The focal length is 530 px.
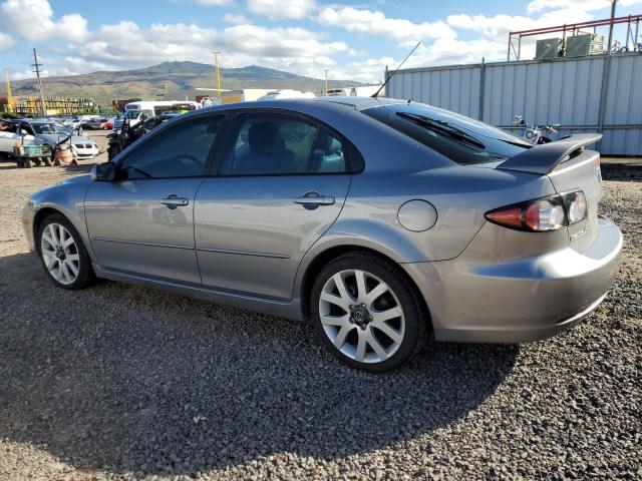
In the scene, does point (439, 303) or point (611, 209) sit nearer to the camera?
point (439, 303)

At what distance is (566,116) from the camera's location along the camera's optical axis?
14.5 metres

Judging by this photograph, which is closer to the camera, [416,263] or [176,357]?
[416,263]

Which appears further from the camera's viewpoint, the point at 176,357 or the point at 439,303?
the point at 176,357

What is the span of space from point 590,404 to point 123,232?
10.8 feet

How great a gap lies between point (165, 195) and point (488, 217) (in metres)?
2.25

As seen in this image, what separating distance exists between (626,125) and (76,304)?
1413 centimetres

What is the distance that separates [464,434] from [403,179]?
1.30m

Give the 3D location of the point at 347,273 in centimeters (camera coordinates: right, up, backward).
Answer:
(15, -19, -301)

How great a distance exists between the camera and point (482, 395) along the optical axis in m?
2.82

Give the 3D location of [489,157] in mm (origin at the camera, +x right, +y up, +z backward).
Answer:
(942, 464, -2955)

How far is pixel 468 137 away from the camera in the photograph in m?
3.21

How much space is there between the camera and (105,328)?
386cm

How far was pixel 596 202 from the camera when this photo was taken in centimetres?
304

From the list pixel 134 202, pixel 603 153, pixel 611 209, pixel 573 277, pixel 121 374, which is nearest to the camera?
pixel 573 277

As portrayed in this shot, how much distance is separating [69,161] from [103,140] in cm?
1899

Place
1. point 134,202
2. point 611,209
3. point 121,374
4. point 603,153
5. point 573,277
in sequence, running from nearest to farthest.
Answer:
point 573,277 < point 121,374 < point 134,202 < point 611,209 < point 603,153

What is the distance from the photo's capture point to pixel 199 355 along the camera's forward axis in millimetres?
3396

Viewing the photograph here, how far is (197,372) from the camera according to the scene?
3176 mm

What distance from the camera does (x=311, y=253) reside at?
3.08m

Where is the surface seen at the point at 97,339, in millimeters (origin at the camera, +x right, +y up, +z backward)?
(-1558, -690, -3682)

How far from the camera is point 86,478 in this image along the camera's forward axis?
2287 millimetres

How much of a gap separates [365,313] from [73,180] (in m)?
2.99
